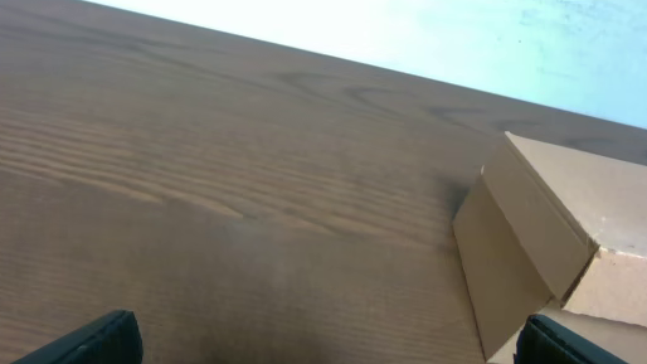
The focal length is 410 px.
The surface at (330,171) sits 15.3in from the camera.
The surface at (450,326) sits 11.2in from the camera.
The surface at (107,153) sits 13.4in from the camera.
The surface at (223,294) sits 10.4in from the camera.
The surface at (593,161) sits 11.3in from the camera.
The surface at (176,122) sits 15.5in from the camera.
